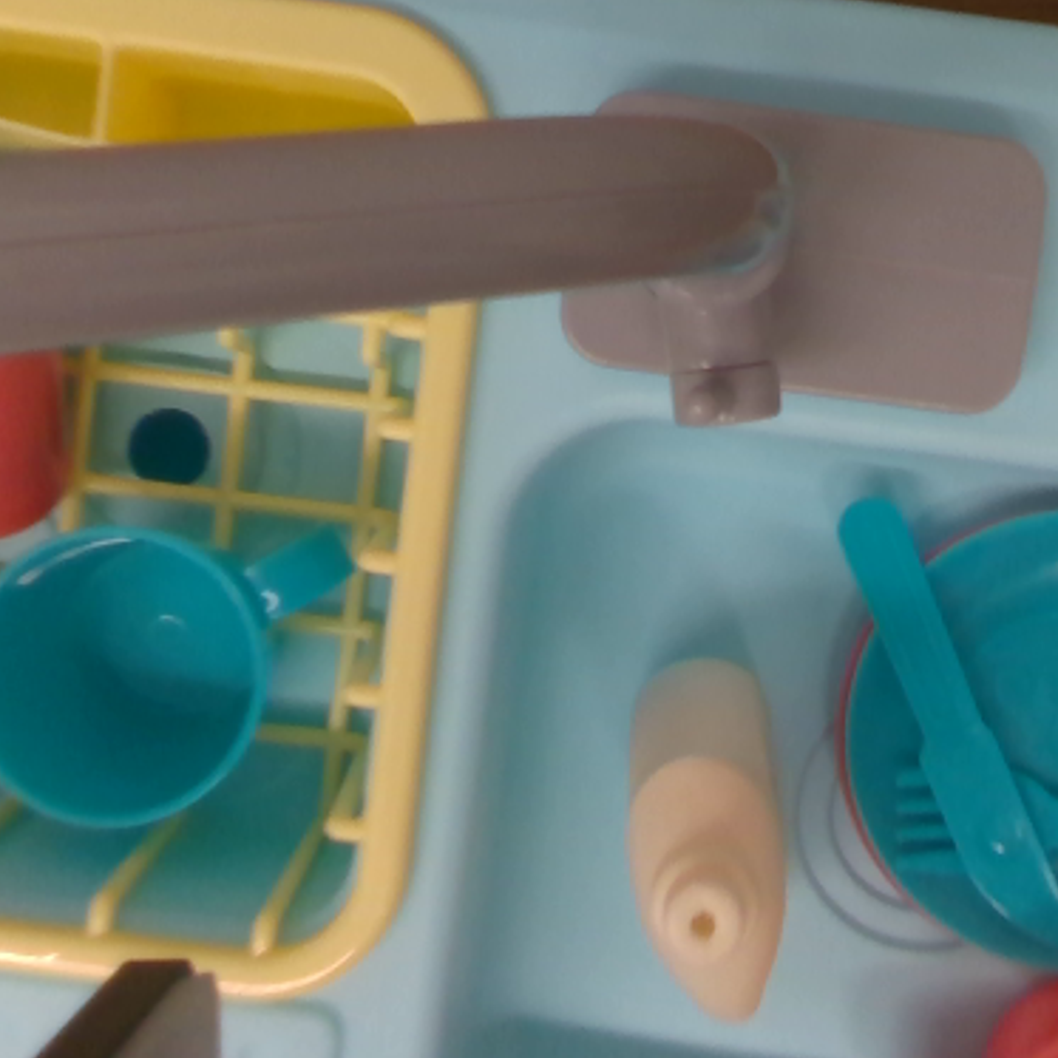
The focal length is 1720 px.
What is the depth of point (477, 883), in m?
0.35
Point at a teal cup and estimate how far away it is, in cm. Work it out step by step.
Position in the image: (114, 662)
Opposite edges: (154, 531), (154, 818)
Apparent size = 818 - 531 = 287 px
Actual size ≈ 5.9 cm
Distance = focal length × actual size / apparent size = 1720 × 5.9 / 287 = 35.4 cm
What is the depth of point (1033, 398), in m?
0.33
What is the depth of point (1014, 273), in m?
0.31
